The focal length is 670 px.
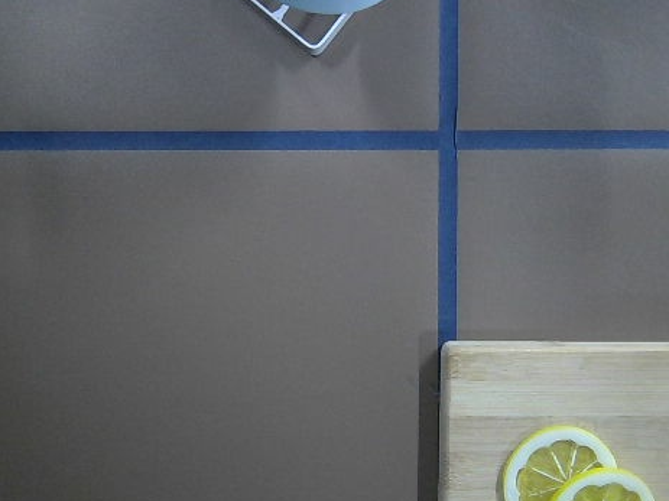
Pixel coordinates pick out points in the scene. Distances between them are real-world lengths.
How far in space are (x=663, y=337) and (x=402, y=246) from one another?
0.15 meters

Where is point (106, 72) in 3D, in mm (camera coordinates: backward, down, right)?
(-349, -92, -118)

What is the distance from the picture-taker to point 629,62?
350mm

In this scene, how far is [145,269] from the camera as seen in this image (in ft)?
1.16

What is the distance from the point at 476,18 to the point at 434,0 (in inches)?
0.93

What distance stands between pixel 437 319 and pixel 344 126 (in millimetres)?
113

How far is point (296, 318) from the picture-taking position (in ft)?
1.16

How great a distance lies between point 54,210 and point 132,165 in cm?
4.7

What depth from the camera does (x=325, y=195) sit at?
1.154 feet

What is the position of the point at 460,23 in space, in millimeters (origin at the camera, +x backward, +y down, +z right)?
(-349, -118, 65)

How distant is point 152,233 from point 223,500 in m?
0.15

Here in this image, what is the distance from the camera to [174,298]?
1.159 ft

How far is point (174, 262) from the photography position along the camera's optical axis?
0.35 metres

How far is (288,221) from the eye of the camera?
35.2 centimetres

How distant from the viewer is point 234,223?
13.86 inches

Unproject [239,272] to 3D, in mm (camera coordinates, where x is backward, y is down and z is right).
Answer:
(-353, 11, -50)

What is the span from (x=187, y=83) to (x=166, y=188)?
0.182 ft

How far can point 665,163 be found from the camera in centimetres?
35.2
